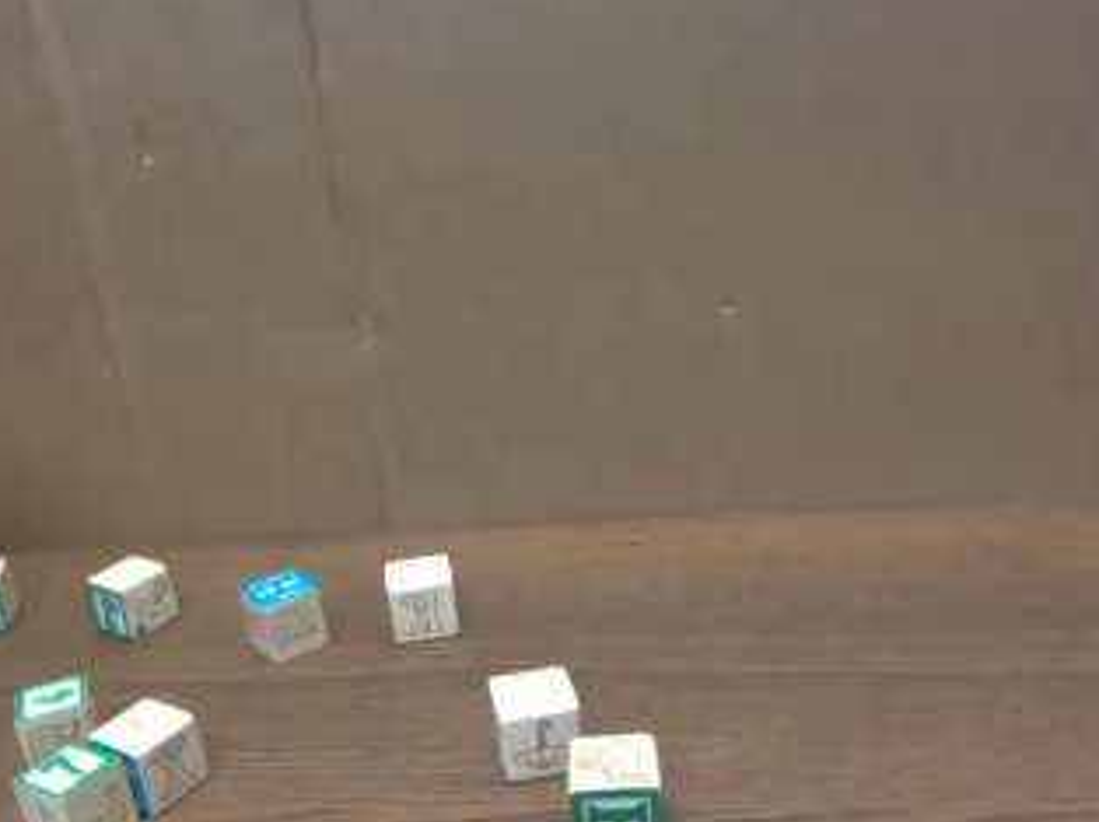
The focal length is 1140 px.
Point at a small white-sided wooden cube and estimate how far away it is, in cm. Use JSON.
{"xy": [537, 701], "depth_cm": 41.9}
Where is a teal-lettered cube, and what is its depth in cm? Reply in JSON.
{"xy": [614, 757], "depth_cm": 38.1}
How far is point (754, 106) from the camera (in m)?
0.54
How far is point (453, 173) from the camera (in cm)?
57.3
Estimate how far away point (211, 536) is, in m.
0.69
